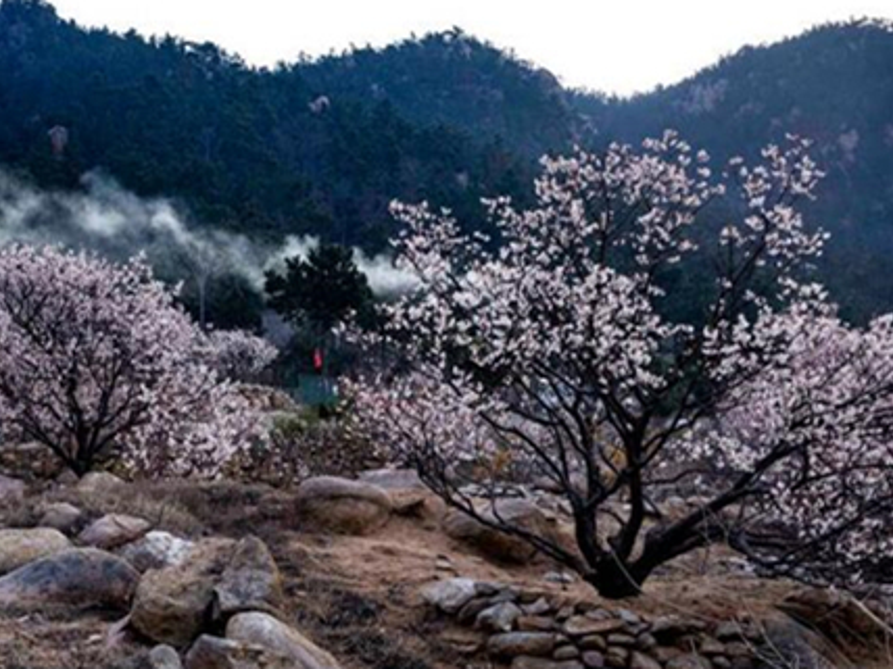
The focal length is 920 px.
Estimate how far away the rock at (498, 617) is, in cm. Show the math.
Opposite edges: (476, 615), (522, 615)
Actual span ≈ 37.5 cm
Apparent span = 522 − 476 = 46 px
Distance from the camera = focal length × actual span / apparent span = 920 × 37.5 / 46 = 750.0 cm
